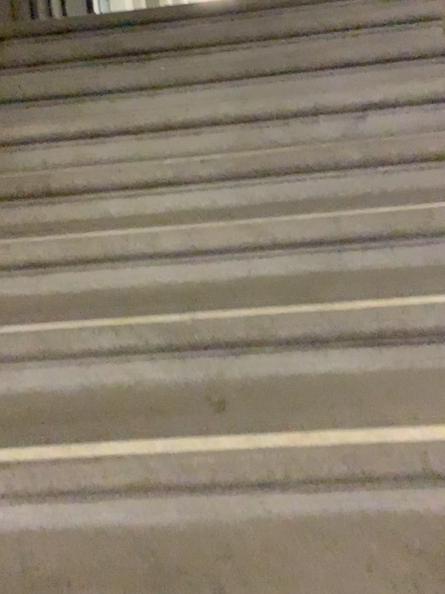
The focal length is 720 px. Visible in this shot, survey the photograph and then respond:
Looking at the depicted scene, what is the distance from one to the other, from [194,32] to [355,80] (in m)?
0.82

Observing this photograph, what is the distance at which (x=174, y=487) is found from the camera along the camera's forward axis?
4.46 feet

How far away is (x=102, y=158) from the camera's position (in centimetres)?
224

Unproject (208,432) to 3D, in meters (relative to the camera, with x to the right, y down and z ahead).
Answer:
(-0.03, 0.26, 1.39)

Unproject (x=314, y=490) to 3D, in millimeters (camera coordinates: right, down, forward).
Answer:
(166, 350, 1343)

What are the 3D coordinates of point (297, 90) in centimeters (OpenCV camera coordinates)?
(26, -71, 246)

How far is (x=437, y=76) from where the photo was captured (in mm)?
2441

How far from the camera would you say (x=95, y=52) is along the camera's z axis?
9.81 feet

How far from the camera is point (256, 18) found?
9.74 feet

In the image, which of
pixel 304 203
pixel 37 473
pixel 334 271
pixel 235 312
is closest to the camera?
pixel 37 473

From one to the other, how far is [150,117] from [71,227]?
2.02 ft

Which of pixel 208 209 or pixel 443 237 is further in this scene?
pixel 208 209

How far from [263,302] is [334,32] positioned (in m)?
1.56

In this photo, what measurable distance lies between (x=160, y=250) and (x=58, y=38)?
69.0 inches

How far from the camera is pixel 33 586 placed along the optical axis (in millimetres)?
1227

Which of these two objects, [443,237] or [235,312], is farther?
[443,237]

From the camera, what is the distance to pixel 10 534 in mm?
1364

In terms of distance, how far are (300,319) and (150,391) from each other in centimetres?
36

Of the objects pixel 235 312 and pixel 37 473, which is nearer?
pixel 37 473

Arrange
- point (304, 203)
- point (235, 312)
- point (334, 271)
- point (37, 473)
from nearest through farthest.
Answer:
point (37, 473) → point (235, 312) → point (334, 271) → point (304, 203)

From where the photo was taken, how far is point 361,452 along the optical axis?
131 centimetres

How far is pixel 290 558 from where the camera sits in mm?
1238

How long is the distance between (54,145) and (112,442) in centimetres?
128
